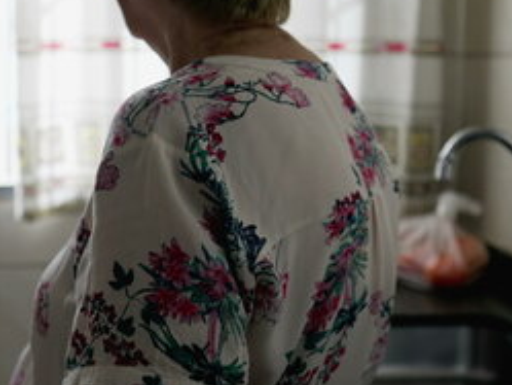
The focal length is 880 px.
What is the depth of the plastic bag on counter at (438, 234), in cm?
160.6
